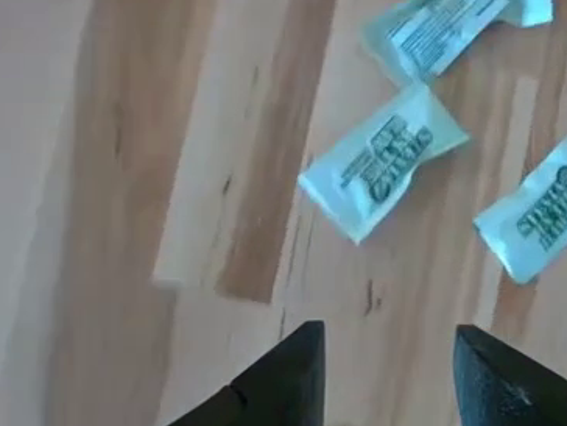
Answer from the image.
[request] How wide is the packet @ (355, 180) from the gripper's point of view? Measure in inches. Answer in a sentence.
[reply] Measured across, the packet @ (355, 180) comes to 1.2 inches.
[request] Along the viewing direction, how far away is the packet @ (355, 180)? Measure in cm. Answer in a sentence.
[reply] The z-distance from the camera to the packet @ (355, 180) is 19.2 centimetres.
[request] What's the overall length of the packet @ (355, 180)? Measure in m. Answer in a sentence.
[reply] The maximum extent of the packet @ (355, 180) is roughly 0.062 metres.
